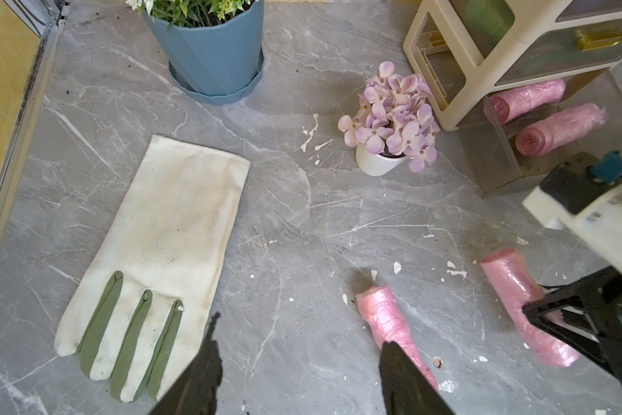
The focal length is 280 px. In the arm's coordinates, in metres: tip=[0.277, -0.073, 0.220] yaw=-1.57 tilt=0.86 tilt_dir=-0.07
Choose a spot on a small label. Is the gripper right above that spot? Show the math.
Small label: at (621, 198)
Spot straight below the gripper: (282, 333)
Offset right in the picture: about 0.211 m
Offset up in the picture: about 0.077 m
Picture right, in the arm's axes = (cos(yaw), sin(yaw)) = (cos(-1.57), sin(-1.57)) = (0.001, -1.000)
Picture up, in the arm's axes = (-sin(yaw), cos(yaw)) = (1.000, 0.001)
Move = offset right * picture right + offset up * picture up = 0.211 * (0.001, -1.000) + 0.077 * (1.000, 0.001) = (0.077, -0.211) m
New position = tip + move = (0.277, -0.073) + (0.077, -0.211) = (0.354, -0.284) m
Distance to move = sqrt(0.077^2 + (-0.211)^2) = 0.225 m
Lined up (within 0.02 m)? 0.225 >= 0.02, so no
